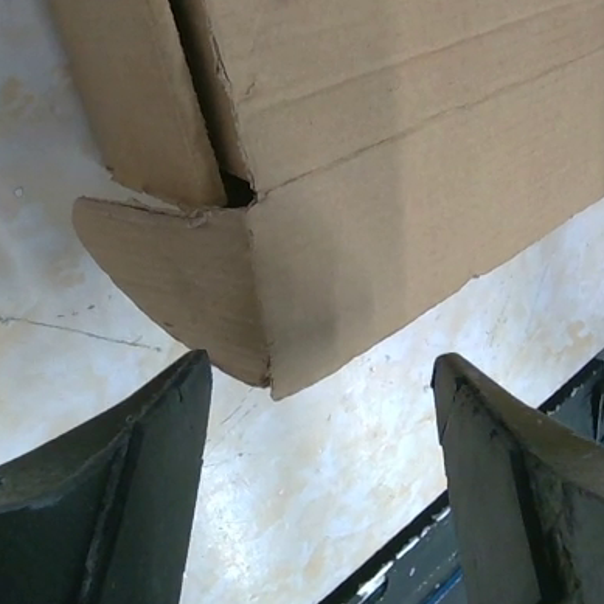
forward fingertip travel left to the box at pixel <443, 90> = 5.4 cm.
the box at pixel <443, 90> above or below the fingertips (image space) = Above.
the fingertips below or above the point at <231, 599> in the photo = Above.
